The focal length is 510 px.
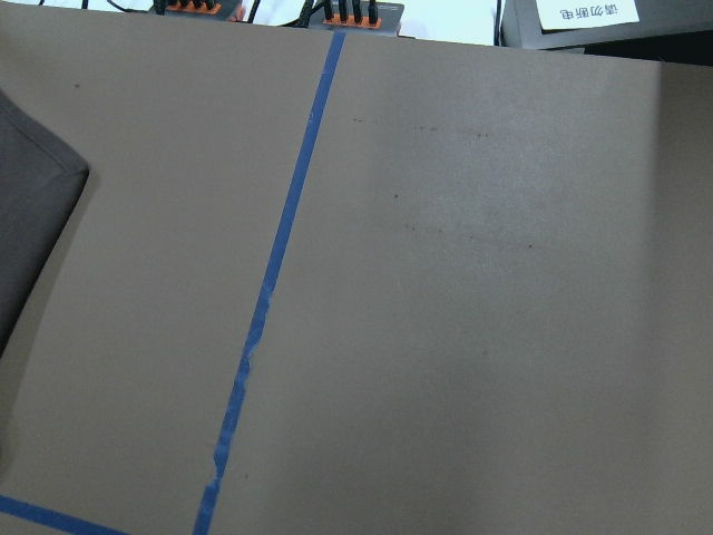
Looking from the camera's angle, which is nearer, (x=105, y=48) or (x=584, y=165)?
(x=584, y=165)

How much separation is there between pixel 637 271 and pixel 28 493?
437mm

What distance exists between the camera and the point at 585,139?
14.66 inches

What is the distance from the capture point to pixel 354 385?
34.3 cm

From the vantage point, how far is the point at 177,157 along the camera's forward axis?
1.347 ft

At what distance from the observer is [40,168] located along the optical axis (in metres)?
0.42

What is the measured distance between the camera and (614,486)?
0.31 meters

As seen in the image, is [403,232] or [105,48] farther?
[105,48]

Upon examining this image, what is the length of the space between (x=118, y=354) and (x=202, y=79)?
0.23 m

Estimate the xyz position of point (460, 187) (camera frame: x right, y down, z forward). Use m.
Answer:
(0.074, -0.057, 0.373)

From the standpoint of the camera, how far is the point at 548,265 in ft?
1.15

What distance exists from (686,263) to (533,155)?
0.408ft

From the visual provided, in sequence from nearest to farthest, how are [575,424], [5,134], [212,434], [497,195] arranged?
[575,424]
[212,434]
[497,195]
[5,134]

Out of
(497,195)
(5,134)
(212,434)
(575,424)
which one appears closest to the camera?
(575,424)

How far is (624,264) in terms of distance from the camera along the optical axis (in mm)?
344

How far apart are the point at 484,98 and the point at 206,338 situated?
27.2 cm

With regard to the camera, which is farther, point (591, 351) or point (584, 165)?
point (584, 165)

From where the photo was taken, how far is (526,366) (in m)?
0.33

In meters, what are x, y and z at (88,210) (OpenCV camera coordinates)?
(-0.213, -0.044, 0.407)

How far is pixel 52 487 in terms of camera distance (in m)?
0.35

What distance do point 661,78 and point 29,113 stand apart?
0.51 meters

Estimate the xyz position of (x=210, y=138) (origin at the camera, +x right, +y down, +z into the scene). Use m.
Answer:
(-0.118, -0.102, 0.412)

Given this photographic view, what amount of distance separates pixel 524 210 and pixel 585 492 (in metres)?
0.18
